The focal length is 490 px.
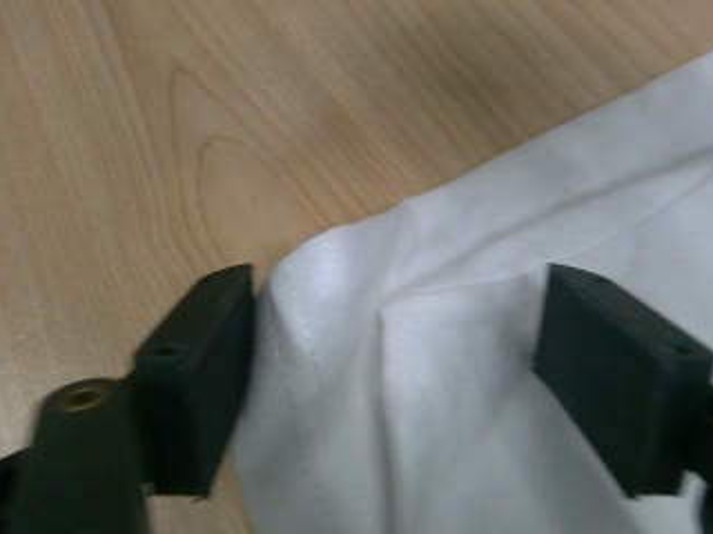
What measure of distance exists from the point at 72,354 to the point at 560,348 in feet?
0.334

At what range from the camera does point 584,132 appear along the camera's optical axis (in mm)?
134

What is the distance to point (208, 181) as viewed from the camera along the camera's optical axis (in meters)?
0.126

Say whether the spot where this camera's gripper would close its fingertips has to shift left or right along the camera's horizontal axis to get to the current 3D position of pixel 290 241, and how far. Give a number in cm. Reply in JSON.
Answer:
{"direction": "left", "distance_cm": 2.5}

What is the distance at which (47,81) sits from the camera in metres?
0.139

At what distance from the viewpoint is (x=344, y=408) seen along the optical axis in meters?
0.104

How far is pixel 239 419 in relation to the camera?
3.79 inches

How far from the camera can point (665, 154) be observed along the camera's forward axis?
0.431ft

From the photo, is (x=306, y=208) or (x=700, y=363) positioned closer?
(x=700, y=363)

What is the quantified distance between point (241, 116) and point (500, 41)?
3.22 inches

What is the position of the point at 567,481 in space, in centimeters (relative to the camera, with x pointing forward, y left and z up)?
(9.8, -4.3, -4.4)

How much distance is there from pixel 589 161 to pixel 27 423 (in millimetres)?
148

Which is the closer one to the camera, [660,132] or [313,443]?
[313,443]

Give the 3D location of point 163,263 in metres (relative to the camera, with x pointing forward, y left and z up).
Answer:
(0.117, 0.046, 0.001)

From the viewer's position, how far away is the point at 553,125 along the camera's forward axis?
0.443ft

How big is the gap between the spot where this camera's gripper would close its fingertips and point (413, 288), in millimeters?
5

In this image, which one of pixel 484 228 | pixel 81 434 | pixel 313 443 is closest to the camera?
pixel 81 434

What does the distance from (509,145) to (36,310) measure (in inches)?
4.92

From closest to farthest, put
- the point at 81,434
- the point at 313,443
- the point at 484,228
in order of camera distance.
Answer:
the point at 81,434, the point at 313,443, the point at 484,228

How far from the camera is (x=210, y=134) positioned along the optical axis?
132 millimetres

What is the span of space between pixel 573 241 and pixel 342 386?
0.221ft

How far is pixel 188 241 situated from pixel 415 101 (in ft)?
0.241

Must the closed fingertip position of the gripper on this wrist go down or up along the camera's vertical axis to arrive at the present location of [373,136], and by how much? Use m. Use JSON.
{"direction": "up", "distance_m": 0.042}

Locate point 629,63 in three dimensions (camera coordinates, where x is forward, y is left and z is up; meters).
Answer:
(0.145, -0.082, 0.061)

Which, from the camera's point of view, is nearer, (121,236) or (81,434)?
(81,434)

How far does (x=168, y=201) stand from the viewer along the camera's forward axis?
0.405 feet

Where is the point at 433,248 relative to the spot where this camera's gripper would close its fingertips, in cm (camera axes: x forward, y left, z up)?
(0.7, -1.0, 1.1)
